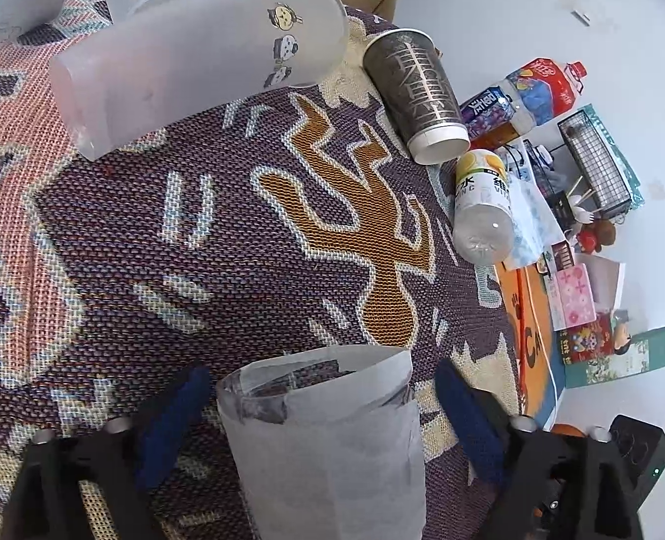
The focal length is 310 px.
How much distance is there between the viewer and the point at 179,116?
0.388ft

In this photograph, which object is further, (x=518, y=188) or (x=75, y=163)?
(x=518, y=188)

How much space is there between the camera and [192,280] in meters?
0.121

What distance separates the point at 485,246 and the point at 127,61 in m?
0.299

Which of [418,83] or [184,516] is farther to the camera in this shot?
[418,83]

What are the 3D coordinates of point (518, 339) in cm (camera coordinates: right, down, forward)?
(26.2, 9.5, 36.2)

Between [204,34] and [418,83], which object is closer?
[204,34]

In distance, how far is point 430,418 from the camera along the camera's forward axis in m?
0.189

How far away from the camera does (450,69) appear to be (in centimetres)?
97.0

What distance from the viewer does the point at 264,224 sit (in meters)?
0.153

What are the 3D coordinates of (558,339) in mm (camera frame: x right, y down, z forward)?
(538, 159, 560)

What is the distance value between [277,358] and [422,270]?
14.6cm

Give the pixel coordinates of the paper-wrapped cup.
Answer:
(328, 472)

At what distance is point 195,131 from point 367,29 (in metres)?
0.309

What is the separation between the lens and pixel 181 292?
4.57 inches

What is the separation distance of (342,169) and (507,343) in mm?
254

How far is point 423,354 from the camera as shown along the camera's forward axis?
0.665ft

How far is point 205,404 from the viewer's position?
0.342 feet
